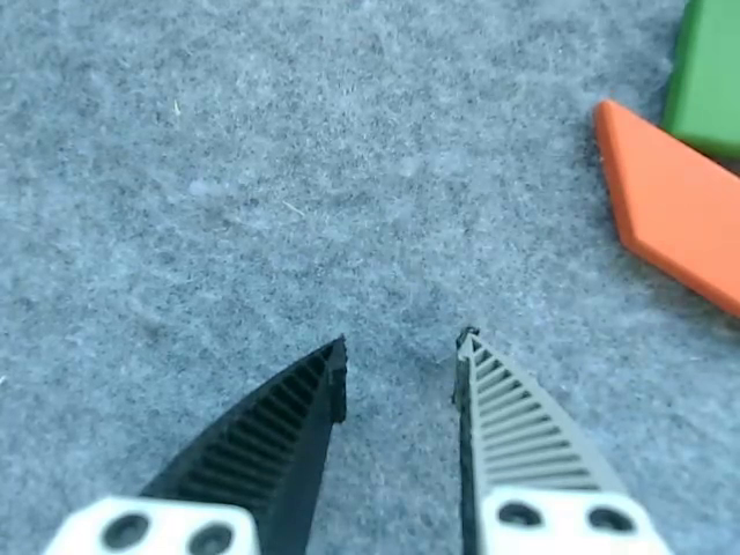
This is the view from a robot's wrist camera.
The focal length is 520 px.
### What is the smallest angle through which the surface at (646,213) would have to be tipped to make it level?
3 degrees

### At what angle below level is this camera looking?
85 degrees

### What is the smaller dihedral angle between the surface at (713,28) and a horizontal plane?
3 degrees

